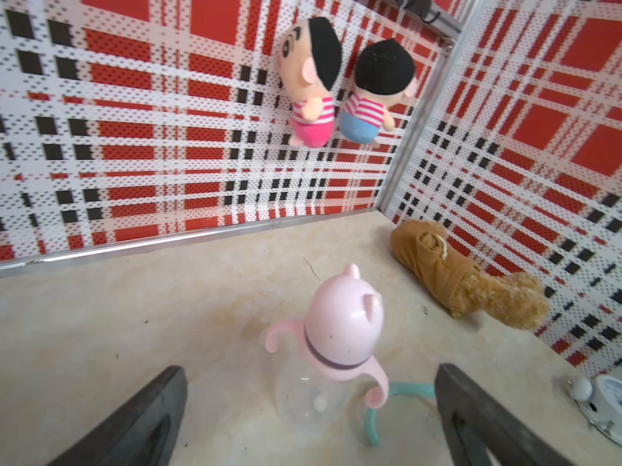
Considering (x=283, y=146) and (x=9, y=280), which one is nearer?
(x=9, y=280)

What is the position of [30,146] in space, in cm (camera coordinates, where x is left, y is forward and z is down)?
(36.0, 33.1, -10.4)

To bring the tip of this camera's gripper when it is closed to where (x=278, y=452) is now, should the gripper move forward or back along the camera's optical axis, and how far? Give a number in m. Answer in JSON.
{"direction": "forward", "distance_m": 0.178}

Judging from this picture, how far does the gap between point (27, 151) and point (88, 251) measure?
15.4 centimetres

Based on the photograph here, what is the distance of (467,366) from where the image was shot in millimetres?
429

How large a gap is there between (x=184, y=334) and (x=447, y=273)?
454 mm

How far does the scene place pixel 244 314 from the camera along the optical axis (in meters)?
0.393

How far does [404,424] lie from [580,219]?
0.533m

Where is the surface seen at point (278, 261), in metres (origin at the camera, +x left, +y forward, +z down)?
(0.063, 0.506, 0.051)

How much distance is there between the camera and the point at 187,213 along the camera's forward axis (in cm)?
52.3

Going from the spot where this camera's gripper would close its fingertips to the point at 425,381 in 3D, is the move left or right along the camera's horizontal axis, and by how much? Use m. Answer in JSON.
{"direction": "right", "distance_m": 0.167}

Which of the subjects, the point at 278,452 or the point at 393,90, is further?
the point at 393,90

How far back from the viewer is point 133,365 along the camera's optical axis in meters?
0.300

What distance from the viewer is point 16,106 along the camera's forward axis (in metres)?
0.304

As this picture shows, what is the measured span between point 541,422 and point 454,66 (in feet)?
2.309

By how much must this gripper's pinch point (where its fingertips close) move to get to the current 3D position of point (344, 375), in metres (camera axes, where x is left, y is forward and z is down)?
(-0.030, 0.135, 0.067)

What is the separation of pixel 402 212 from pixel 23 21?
0.824 m

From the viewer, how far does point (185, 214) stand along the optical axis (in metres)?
0.523

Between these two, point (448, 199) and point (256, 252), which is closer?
point (256, 252)

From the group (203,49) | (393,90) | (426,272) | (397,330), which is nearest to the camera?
(203,49)

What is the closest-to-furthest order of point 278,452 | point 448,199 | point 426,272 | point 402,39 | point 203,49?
point 278,452
point 203,49
point 426,272
point 402,39
point 448,199

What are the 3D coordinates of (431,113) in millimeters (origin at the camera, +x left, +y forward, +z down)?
(-329, 718, -306)

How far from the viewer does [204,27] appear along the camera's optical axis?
0.361 m

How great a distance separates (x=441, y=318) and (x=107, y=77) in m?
0.639

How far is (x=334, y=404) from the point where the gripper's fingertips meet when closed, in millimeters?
274

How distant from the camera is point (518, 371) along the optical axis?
453 millimetres

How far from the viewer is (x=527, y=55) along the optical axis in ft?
1.819
